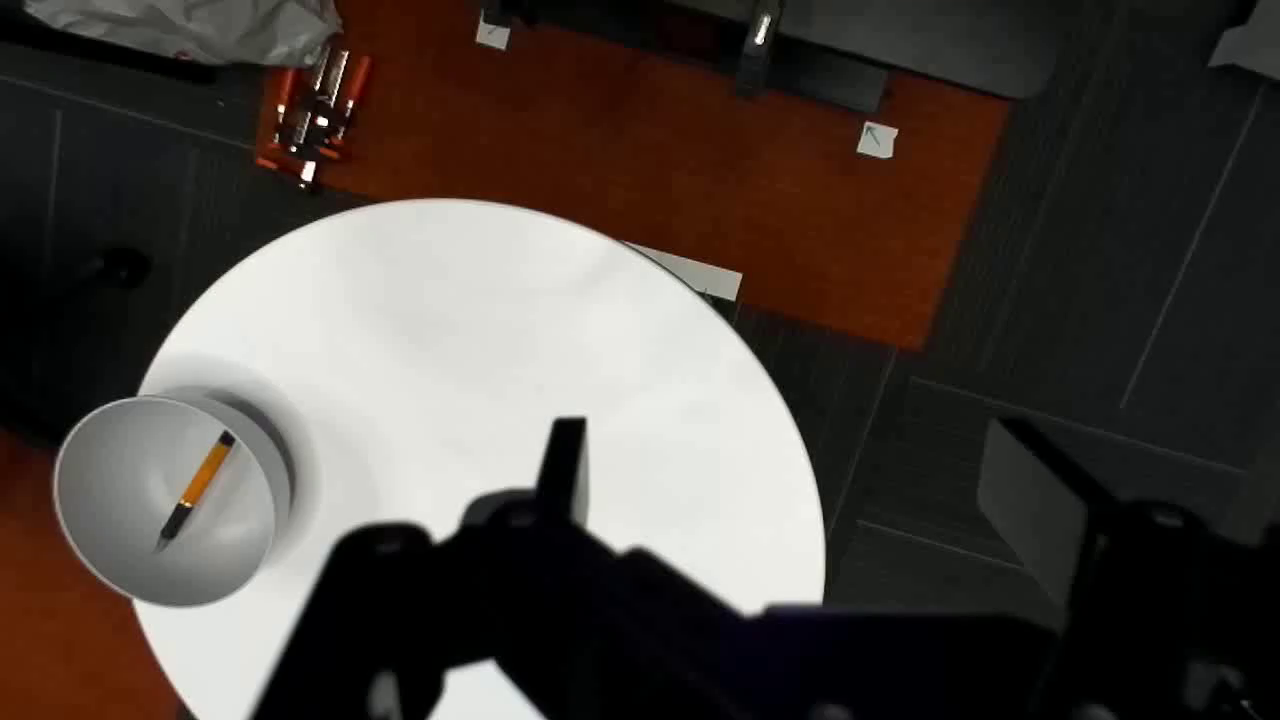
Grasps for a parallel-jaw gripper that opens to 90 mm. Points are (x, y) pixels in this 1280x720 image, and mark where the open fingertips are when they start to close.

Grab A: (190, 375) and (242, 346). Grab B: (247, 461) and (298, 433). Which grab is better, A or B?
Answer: B

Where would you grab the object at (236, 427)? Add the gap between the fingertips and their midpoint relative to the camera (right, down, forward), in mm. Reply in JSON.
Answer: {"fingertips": [[247, 463], [294, 427]], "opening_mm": 52, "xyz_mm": [-297, 67, 582]}

